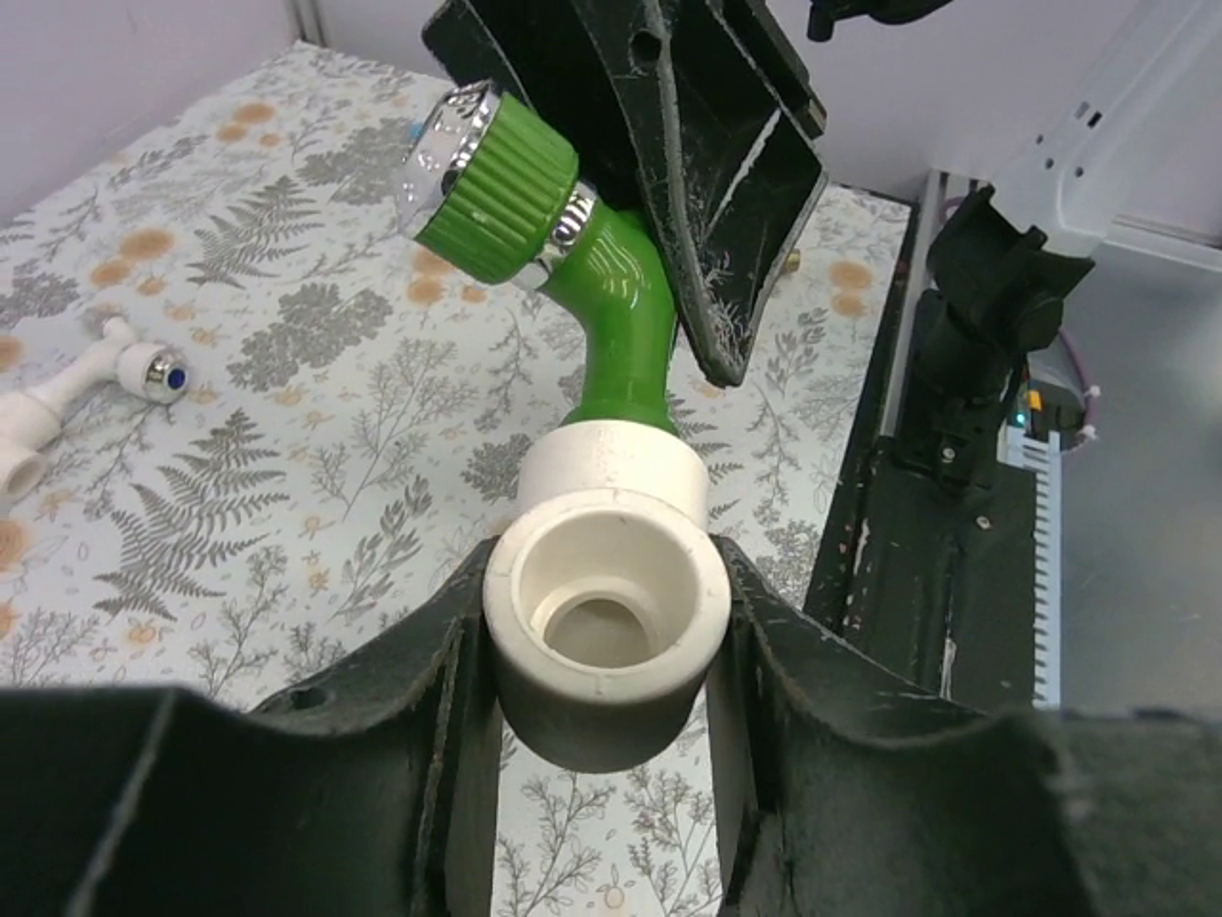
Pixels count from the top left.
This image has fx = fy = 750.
From the image, estimate how long the white fitting at (604, 581) really is. Use cm.
5.9 cm
What does the white fitting at (604, 581) measure across? Use cm.
3.6 cm
Do you think the green faucet at (493, 195) or the white fitting at (604, 581) is closer to the camera?
the white fitting
How far apart, point to point, are the white fitting at (604, 581) and the green faucet at (493, 195)? Use cm.
8.8 cm
